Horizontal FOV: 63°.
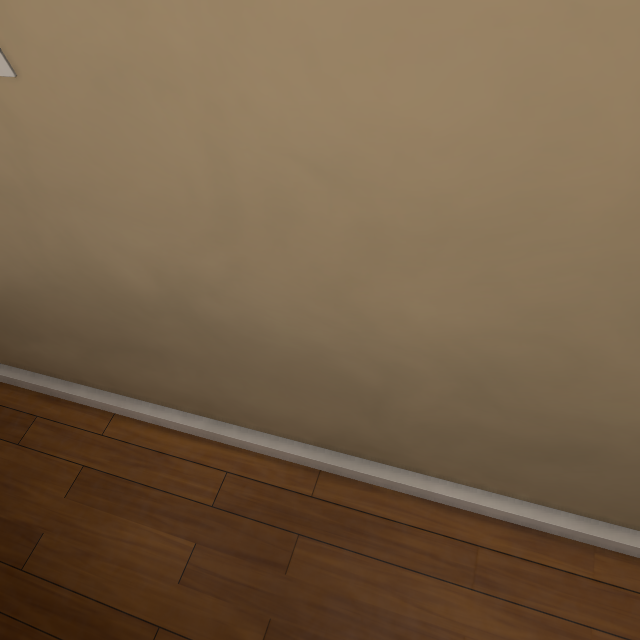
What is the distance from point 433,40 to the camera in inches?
24.63

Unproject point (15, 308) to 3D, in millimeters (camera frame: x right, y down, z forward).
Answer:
(-1001, -38, 1727)

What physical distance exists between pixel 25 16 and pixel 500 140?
720mm

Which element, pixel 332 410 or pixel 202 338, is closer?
pixel 202 338

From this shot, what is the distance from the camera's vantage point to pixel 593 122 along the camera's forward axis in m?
0.642

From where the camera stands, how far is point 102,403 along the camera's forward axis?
6.890 feet

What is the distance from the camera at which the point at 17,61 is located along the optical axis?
0.864m

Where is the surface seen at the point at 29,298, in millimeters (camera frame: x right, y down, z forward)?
(-898, -66, 1625)

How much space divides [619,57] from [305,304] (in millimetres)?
732

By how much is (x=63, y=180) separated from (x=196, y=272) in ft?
1.071

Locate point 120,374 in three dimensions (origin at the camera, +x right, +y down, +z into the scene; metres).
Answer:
(-0.725, 0.198, 1.910)

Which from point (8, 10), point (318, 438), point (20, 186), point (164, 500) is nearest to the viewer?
point (8, 10)

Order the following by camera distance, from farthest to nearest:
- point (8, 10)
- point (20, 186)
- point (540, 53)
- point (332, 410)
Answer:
point (332, 410), point (20, 186), point (8, 10), point (540, 53)

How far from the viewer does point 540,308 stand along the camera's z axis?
36.70 inches

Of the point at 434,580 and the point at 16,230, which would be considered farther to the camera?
the point at 434,580

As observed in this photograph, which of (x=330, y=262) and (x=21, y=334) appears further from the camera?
(x=21, y=334)

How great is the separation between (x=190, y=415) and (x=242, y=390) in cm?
43.7

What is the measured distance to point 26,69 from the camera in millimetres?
871

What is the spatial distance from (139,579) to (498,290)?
153.5 centimetres

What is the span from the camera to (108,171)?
101.4 cm

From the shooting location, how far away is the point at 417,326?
3.585 feet

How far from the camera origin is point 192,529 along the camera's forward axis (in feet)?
5.990

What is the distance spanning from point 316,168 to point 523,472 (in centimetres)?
109.7
